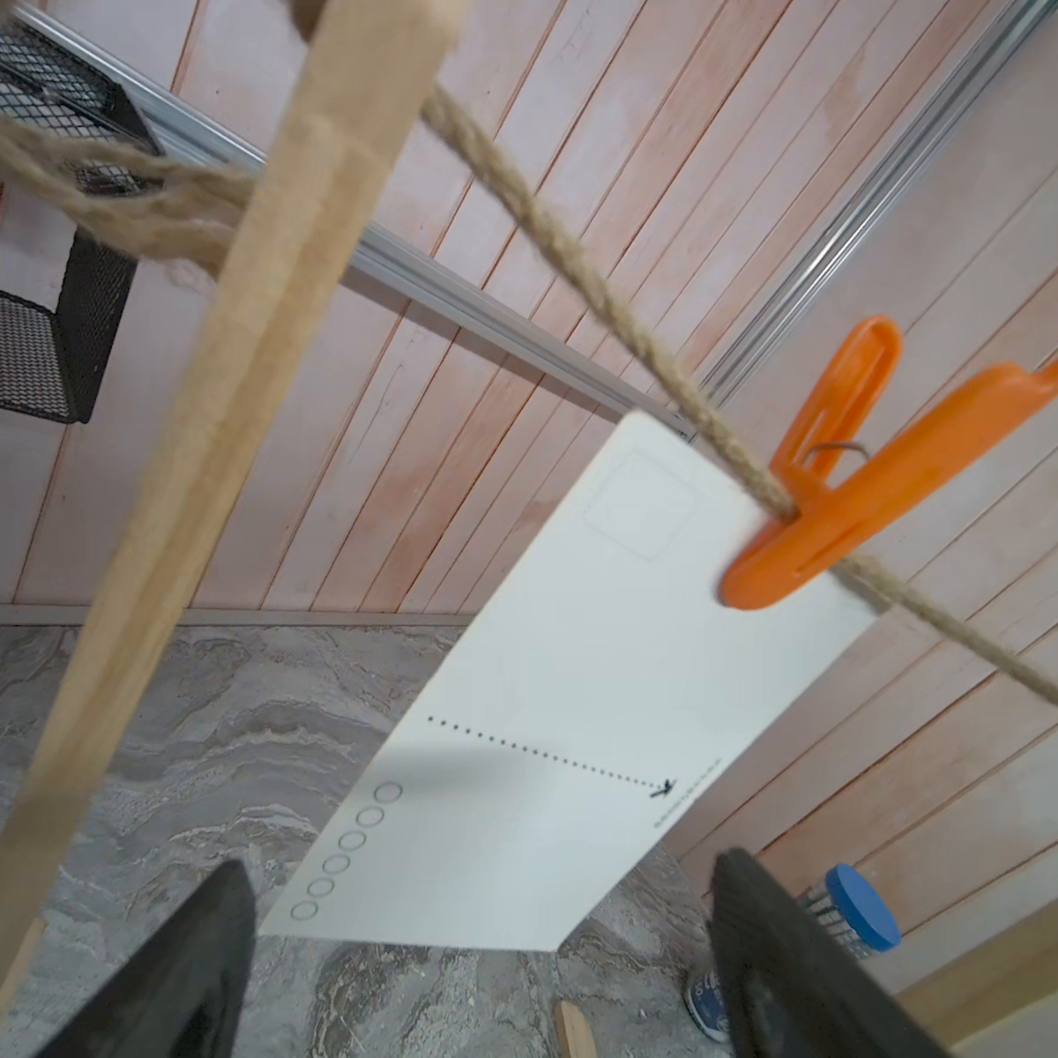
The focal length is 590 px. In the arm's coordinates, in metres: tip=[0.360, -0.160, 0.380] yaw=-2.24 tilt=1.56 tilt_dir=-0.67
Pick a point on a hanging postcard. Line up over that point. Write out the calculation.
Hanging postcard: pixel (568, 696)
Where the gripper would land: below the image
Error right in the image: about 0.015 m
Error up in the image: about 0.039 m
Image right, in the arm's axes = (cos(yaw), sin(yaw)) = (cos(-2.24), sin(-2.24)) = (-0.620, -0.784)
Image up, in the arm's axes = (-sin(yaw), cos(yaw)) = (0.784, -0.620)
Move = error right * image right + error up * image up = 0.015 * (-0.620, -0.784) + 0.039 * (0.784, -0.620) = (0.021, -0.036) m
Target = tip + move = (0.360, -0.160) + (0.021, -0.036) = (0.381, -0.196) m
Distance to move = sqrt(0.021^2 + (-0.036)^2) = 0.042 m
Lined up to begin with (within 0.02 m)? 0.042 >= 0.02, so no
